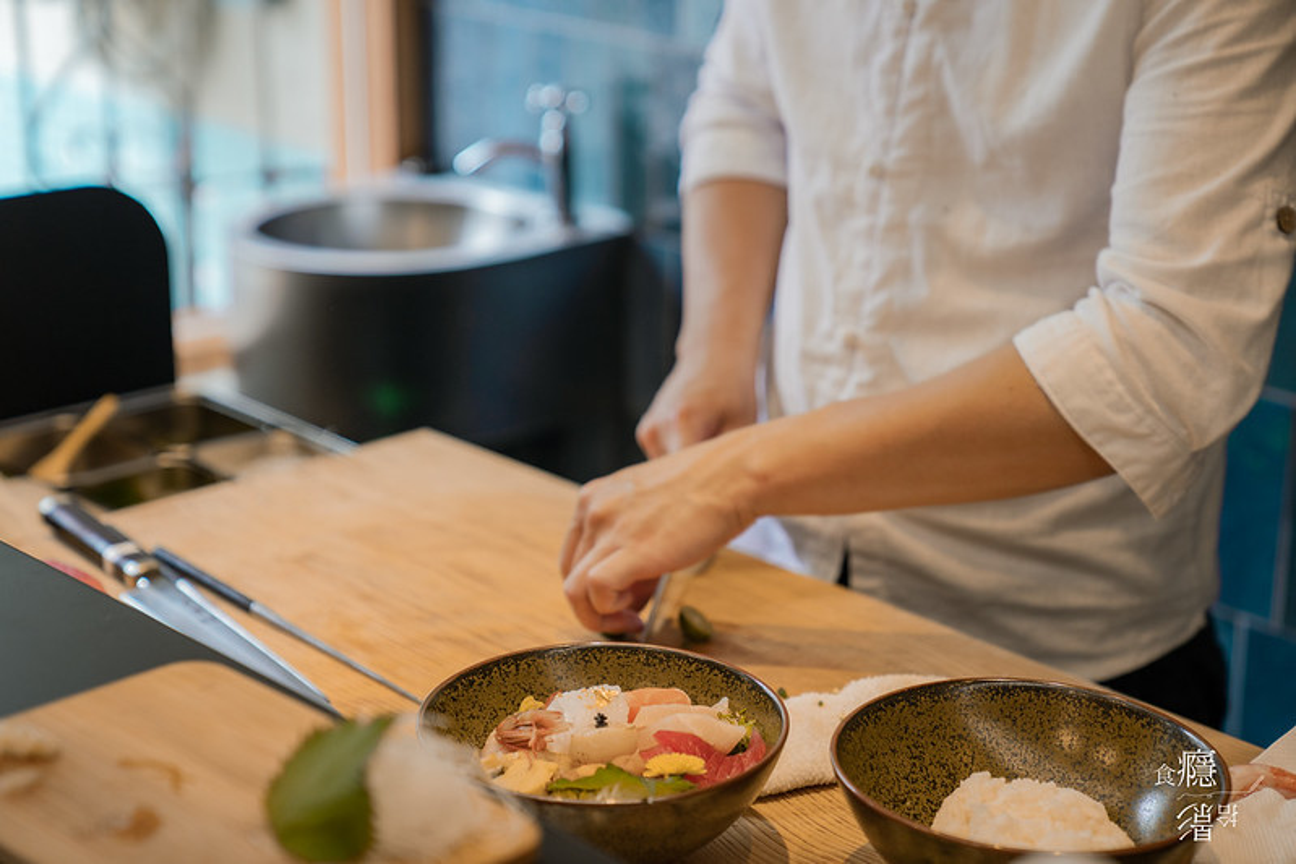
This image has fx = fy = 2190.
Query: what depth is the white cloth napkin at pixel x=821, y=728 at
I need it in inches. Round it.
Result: 43 in
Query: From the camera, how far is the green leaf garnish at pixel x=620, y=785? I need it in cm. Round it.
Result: 94 cm
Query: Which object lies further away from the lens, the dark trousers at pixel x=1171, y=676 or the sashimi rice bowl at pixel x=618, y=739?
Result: the dark trousers
